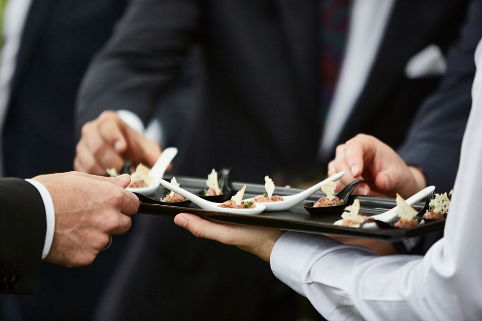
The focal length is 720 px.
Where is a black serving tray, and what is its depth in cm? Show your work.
Location: (294, 214)
Edges: (142, 202), (441, 228)
Size in pixels = √((441 - 142)² + (228 - 202)²) = 300 px
Actual size ≈ 37.4 cm
Distance = focal length · actual size / size in pixels = 720 · 37.4 / 300 = 89.8 cm
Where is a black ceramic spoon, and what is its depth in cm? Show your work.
Location: (334, 208)
Edges: (311, 214), (369, 181)
Size in pixels = √((369 - 311)² + (214 - 181)²) = 67 px
Actual size ≈ 8.6 cm
Distance = focal length · actual size / size in pixels = 720 · 8.6 / 67 = 92.4 cm
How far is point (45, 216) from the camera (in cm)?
93.5
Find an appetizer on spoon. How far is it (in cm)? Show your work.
Location: (213, 204)
Edges: (160, 184), (261, 212)
Size in pixels = √((261 - 160)² + (212 - 184)²) = 105 px
Actual size ≈ 13.7 cm
Distance = focal length · actual size / size in pixels = 720 · 13.7 / 105 = 93.9 cm
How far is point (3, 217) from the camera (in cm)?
92.2
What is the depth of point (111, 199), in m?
0.95
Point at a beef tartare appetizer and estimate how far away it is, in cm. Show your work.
Location: (237, 201)
Edges: (218, 205), (253, 202)
Size in pixels = √((253 - 218)² + (205 - 202)²) = 35 px
Actual size ≈ 4.5 cm
Distance = focal length · actual size / size in pixels = 720 · 4.5 / 35 = 92.6 cm
